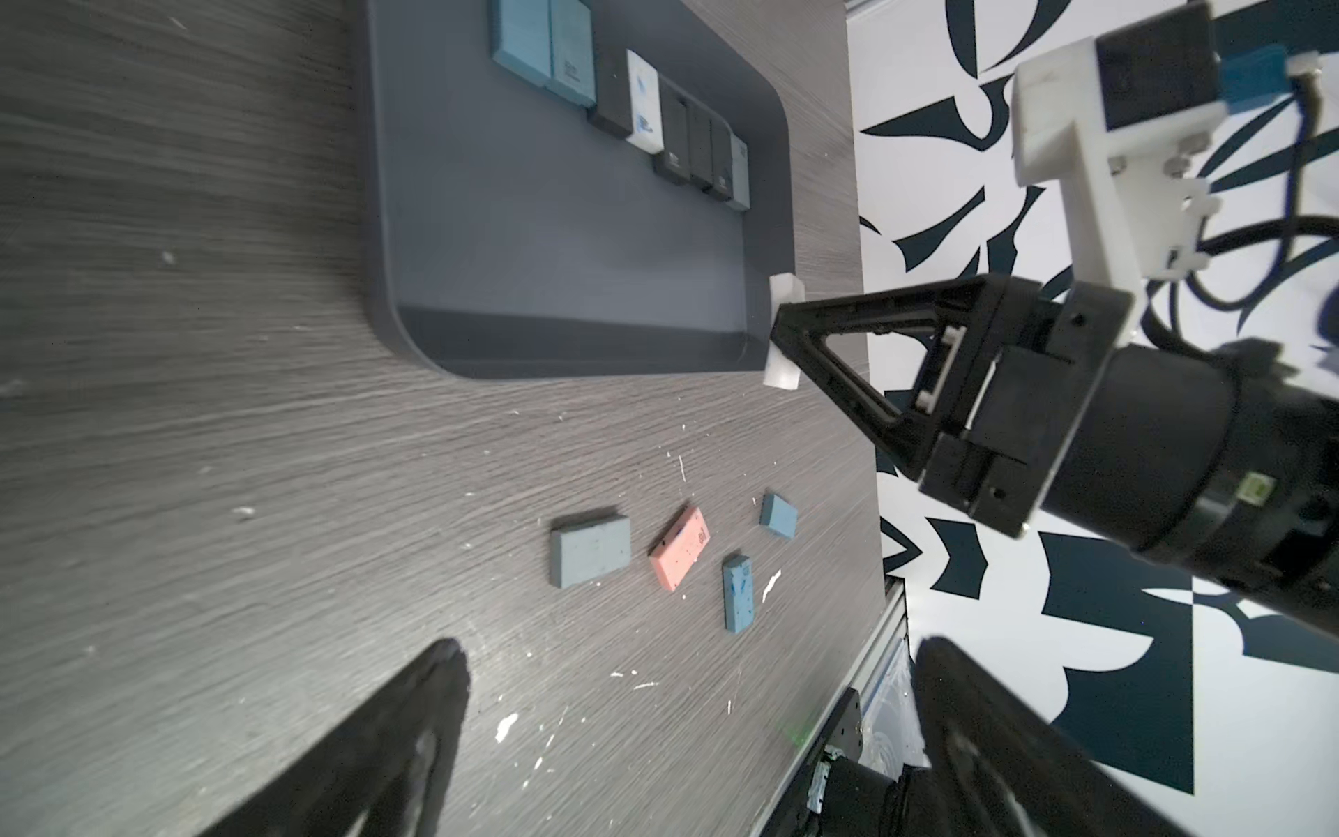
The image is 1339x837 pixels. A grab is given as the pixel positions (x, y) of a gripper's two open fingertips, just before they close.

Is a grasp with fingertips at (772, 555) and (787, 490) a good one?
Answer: Yes

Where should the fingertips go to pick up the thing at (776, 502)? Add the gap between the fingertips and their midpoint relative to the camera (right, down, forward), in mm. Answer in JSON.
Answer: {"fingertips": [[769, 547], [780, 490]], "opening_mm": 47, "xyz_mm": [79, 91, 398]}

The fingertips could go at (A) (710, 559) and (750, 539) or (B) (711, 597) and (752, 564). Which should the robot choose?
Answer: B

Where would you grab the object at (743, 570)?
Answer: [[709, 608], [755, 581]]

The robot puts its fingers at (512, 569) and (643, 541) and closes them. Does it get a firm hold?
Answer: Yes

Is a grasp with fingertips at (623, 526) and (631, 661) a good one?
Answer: No

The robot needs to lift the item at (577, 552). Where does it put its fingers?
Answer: [[586, 497], [587, 596]]

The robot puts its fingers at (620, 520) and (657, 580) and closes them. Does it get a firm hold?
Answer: No

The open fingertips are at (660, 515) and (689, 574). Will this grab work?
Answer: Yes

